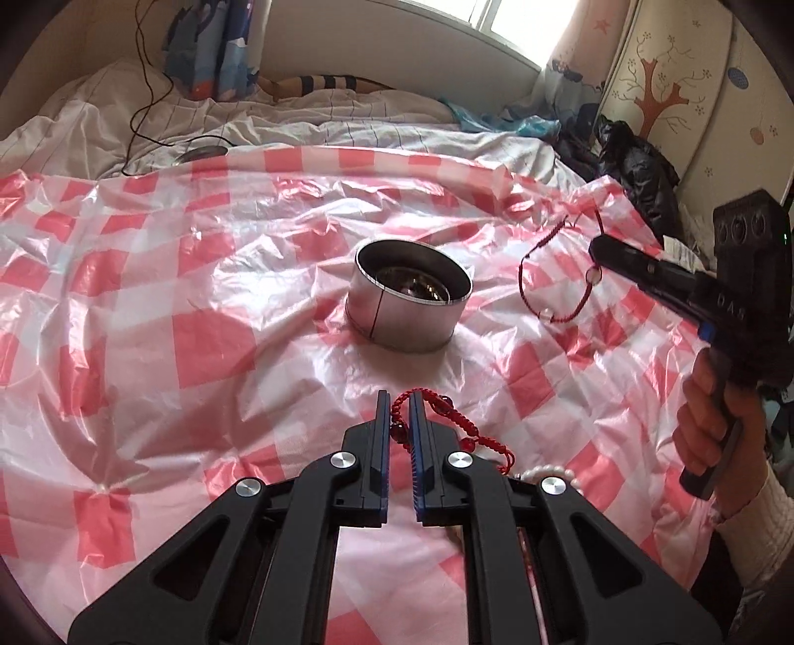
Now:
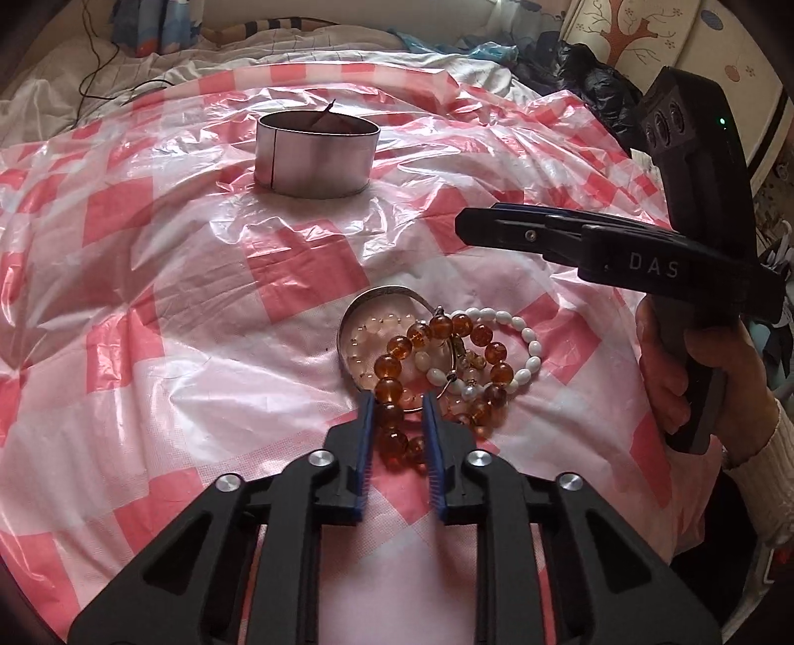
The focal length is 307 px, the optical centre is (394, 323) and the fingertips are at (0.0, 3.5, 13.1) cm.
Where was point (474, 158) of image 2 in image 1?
[541, 296]
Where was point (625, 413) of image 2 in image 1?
[636, 533]
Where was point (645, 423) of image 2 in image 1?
[648, 540]
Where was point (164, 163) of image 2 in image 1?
[252, 285]
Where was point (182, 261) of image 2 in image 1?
[303, 427]
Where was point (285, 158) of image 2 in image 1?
[387, 314]
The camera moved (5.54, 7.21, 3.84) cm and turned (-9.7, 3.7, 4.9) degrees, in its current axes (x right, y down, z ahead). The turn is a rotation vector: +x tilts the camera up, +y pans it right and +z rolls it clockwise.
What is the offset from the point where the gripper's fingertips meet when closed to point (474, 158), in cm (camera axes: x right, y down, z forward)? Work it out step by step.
In image 1: (541, 296)
Lens distortion: too large to triangulate
Estimated depth ≈ 27.1 cm
Right of the camera ≈ 8.0 cm
Down from the camera ≈ -16.7 cm
From the fingertips = (right, down, depth) − fingertips = (8.0, -16.7, 27.1) − (0.0, 3.5, 13.1) = (8.0, -20.2, 14.0) cm
Is that point where the fingertips would close? no
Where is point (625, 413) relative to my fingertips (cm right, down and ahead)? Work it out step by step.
In image 1: (636, 533)
Lens distortion: too large to triangulate
Estimated depth ≈ 13.7 cm
Right of the camera ≈ 13.6 cm
Down from the camera ≈ 5.3 cm
From the fingertips = (right, down, depth) − fingertips = (13.6, 5.3, 13.7) − (0.0, 3.5, 13.1) = (13.6, 1.8, 0.6) cm
Is that point where the fingertips would close? no
